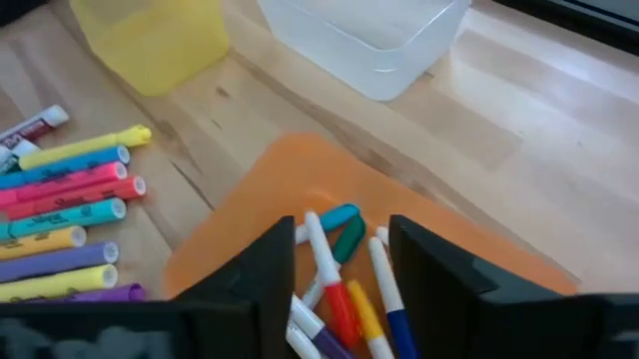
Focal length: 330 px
Operator: Which object is closer to the gripper's fingertips, the orange marker near 127,188 or the yellow cap near 371,327?
Robot: yellow cap
Operator: Which way, up or down in the image, would the yellow cap near 371,327 have to slide to end up at the pale purple marker near 94,254?
Robot: up
Operator: Which sideways direction is away from the long yellow marker near 134,136 for the gripper, left or right?
Robot: right
Operator: For the yellow cap near 371,327, the stationary target, which direction must the pale purple marker near 94,254 be moved horizontally in the image?
Robot: right
Operator: As seen in the frame, should the pale purple marker near 94,254 be carried up or down to reach the long yellow marker near 134,136?
Robot: up
Operator: Relative to the long yellow marker near 134,136, is the yellow cap near 371,327 farther from or closer to the camera?
Robot: closer
